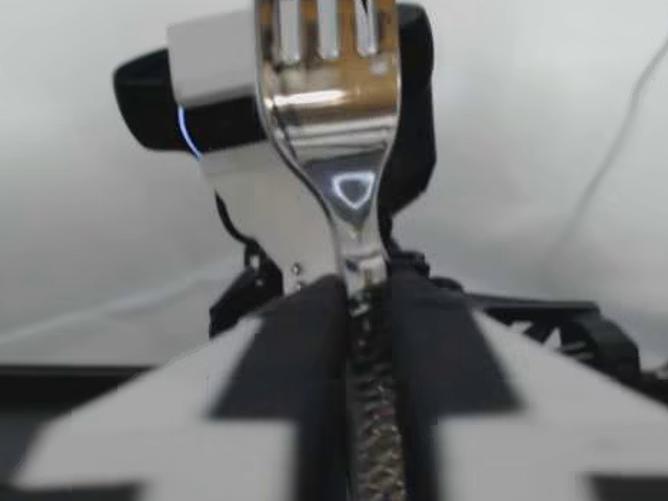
How far is point (53, 95) from me, looking through this camera? Give it in centimetres. Digits only. 73
How far is point (76, 79) from me, looking through this camera? Give it in centimetres. Digits only. 72
How far is point (484, 143) from me, looking through this camera? Give it in centimetres. Digits only. 75
How far is point (465, 196) from me, looking through this camera? Give it in centimetres. Digits only. 77
How far is point (123, 364) from me, looking through this camera? Give it in centimetres. Digits only. 74
How far is point (122, 361) from me, looking through this camera? Give it in centimetres. Digits only. 81
distance point (465, 196) and point (122, 361)
Give it in centimetres. Digits only. 33
depth from camera for point (39, 13)
Give it in centimetres. Digits only. 70
